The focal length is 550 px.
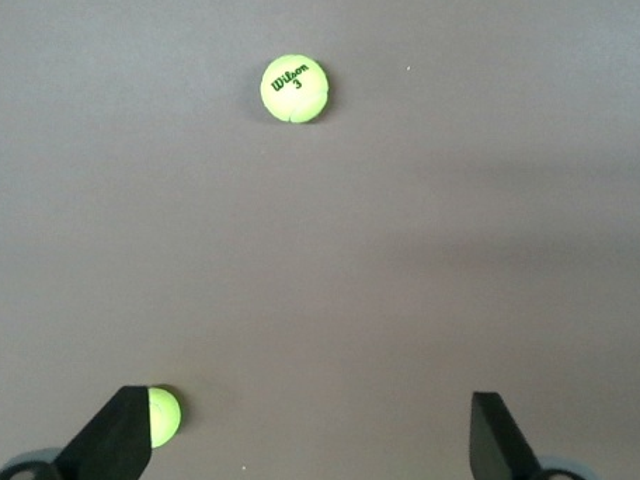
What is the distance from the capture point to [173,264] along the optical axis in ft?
2.112

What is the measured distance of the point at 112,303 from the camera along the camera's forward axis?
25.99 inches

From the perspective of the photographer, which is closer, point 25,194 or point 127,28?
point 127,28

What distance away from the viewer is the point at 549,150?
1.923 ft

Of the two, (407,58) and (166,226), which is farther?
(166,226)

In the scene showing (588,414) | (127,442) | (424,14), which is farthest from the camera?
(588,414)

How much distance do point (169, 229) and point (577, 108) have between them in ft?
1.562

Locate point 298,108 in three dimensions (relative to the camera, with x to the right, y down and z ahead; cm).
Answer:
(-2.1, -13.1, 53.9)

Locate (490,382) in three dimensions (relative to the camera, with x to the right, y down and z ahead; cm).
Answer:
(20.7, 17.3, 65.8)

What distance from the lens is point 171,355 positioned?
2.206 feet

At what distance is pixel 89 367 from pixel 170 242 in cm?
19.3

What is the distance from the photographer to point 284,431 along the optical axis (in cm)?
68.9

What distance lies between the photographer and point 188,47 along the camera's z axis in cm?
58.2

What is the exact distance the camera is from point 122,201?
2.062 feet

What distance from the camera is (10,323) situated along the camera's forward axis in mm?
674

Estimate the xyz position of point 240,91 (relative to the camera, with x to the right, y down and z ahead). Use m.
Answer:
(-0.086, -0.162, 0.591)

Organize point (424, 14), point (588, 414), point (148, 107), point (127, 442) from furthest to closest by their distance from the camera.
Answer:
point (588, 414) → point (148, 107) → point (424, 14) → point (127, 442)

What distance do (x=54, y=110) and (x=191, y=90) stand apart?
0.513 ft

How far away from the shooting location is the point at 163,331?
66.5cm

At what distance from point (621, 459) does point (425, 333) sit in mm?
303

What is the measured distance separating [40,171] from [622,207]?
66.1cm

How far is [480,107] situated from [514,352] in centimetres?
29.4

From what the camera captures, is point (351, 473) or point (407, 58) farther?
point (351, 473)
